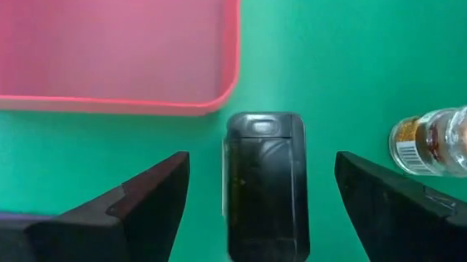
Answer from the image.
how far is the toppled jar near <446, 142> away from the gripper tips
about 11.2 cm

